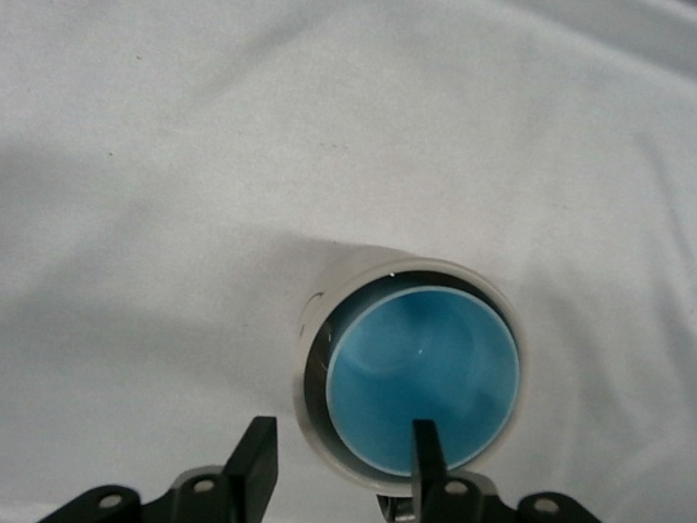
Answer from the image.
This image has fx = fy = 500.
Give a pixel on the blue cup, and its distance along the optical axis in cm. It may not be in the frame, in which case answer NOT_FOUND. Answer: [422, 375], 24 cm
